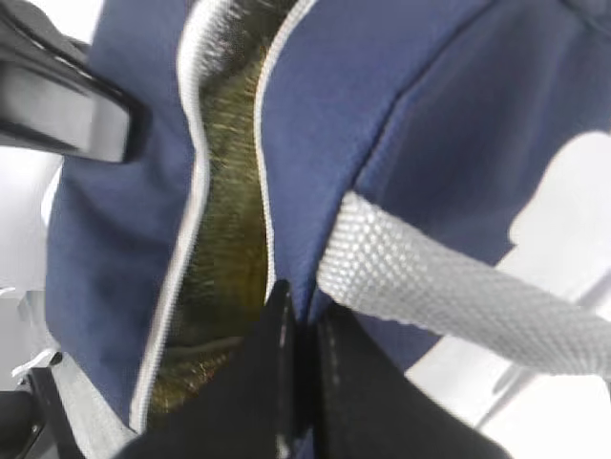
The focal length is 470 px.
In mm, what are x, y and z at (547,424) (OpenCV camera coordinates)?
(141, 125, 278)

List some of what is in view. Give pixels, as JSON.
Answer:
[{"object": "grey handle", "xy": [430, 277]}]

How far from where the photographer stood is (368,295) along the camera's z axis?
0.09 meters

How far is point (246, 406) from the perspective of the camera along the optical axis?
67 mm

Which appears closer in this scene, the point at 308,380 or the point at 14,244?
the point at 308,380

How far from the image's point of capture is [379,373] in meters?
0.08

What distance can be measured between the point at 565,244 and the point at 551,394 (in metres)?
0.09

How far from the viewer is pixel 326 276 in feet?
0.30

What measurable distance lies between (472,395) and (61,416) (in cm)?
48.0

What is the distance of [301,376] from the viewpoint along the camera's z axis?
0.10 meters

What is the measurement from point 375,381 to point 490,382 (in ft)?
0.86

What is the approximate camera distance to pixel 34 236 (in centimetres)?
78.5

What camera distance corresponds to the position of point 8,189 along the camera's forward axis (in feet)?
2.37

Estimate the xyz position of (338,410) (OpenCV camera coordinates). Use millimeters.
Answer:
(4, 28, 66)

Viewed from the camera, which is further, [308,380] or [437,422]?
[308,380]

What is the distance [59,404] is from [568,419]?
545 mm

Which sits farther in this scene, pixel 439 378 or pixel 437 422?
pixel 439 378

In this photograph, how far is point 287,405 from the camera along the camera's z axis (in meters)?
0.07
